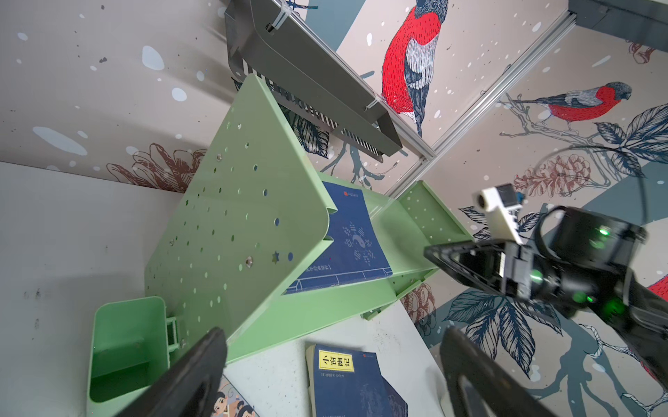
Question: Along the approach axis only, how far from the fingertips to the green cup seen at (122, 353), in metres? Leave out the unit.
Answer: 0.131

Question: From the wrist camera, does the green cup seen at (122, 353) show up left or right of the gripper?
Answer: left

